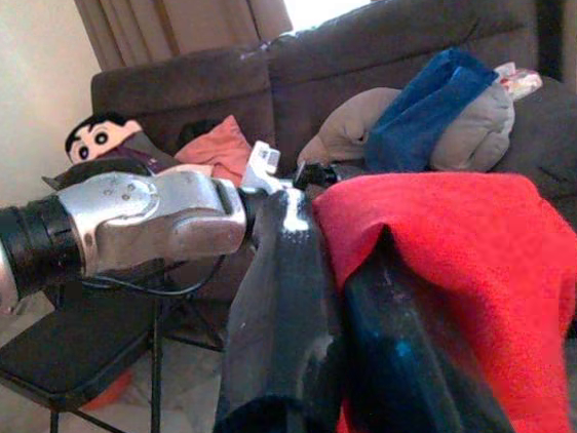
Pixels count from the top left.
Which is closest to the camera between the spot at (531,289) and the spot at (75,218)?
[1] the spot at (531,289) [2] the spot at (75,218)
1
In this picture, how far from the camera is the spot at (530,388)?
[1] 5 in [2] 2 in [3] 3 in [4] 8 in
3
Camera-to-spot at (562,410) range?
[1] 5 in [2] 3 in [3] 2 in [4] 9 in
2
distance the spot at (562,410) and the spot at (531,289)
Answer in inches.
1 in.
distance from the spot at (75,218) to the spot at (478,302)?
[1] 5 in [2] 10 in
2
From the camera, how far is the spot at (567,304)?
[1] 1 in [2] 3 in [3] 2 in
2
